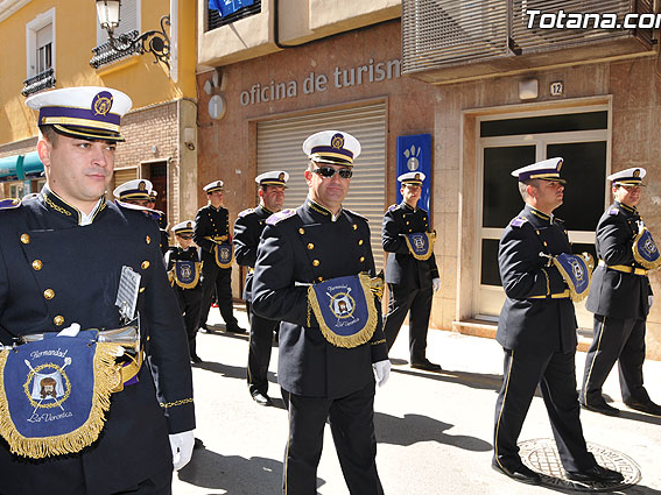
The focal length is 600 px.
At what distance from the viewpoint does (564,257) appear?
163 inches

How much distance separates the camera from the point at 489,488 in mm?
3987

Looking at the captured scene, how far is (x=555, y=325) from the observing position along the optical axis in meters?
4.10

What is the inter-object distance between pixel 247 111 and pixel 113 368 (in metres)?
10.7

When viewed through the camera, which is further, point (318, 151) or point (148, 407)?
point (318, 151)

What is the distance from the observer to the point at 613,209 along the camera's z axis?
5.58 meters

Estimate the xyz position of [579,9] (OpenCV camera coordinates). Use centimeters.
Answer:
(296, -282, 710)

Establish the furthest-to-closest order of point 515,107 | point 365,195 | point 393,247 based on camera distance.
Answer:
point 365,195, point 515,107, point 393,247

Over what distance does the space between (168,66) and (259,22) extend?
327 cm

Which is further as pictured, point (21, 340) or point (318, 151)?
point (318, 151)

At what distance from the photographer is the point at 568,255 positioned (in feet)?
13.7

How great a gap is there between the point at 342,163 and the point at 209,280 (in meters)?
5.63

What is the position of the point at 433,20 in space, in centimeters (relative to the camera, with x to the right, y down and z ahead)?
(144, -320, 839)

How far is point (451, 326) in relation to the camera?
9.05 m

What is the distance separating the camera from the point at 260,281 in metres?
3.33

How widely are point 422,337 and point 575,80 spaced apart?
3905 mm

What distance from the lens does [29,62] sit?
19904 millimetres

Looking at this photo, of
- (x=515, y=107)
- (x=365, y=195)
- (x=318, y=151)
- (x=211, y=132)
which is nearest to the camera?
(x=318, y=151)

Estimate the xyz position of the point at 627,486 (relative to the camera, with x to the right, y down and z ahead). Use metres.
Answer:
(1.99, 1.60, 4.01)

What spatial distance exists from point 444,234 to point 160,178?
8034 mm

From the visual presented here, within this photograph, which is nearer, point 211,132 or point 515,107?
point 515,107

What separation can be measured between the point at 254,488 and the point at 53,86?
17.5 metres

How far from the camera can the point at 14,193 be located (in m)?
21.9
